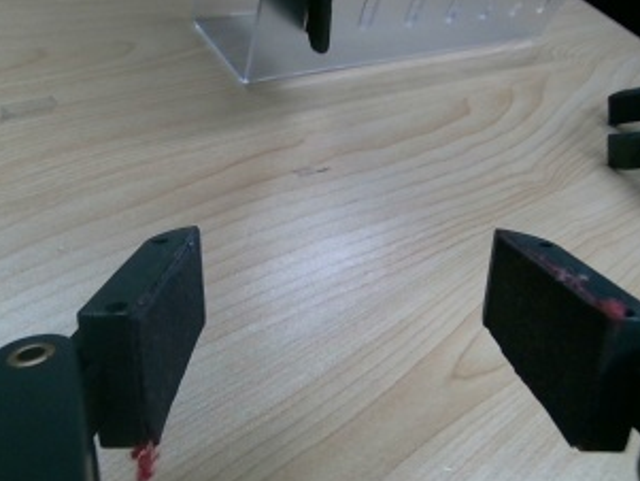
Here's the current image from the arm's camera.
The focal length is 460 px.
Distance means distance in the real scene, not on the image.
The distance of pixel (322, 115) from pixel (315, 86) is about 1.0 in.
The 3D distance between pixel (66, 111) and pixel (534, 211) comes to 9.4 in.
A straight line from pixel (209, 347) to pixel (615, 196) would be 10.4 in long.
